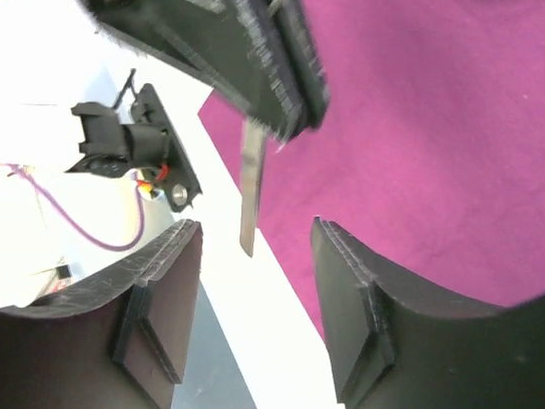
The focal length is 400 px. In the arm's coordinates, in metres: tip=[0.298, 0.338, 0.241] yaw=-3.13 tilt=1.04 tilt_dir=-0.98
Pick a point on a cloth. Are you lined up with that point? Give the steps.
Cloth: pixel (443, 156)
Spot straight below the gripper: (251, 220)
Offset right in the image ≈ -0.005 m, ignoring height (the point only appears right of the landing spot because of the viewpoint)
Offset up in the image ≈ 0.020 m
Image right, in the arm's axes = (cos(yaw), sin(yaw)) = (cos(-3.13), sin(-3.13)) = (-1.000, -0.012)
Image up, in the arm's axes = (-sin(yaw), cos(yaw)) = (0.012, -1.000)
Move = offset right × image right + offset up × image up = -0.005 × (-1.000, -0.012) + 0.020 × (0.012, -1.000) = (0.005, -0.020) m
New position = tip + move = (0.298, 0.338) + (0.005, -0.020) = (0.303, 0.318) m
Length of the move = √(0.005² + (-0.020)²) = 0.021 m
Lined up (within 0.02 m)? 0.021 ≥ 0.02, so no
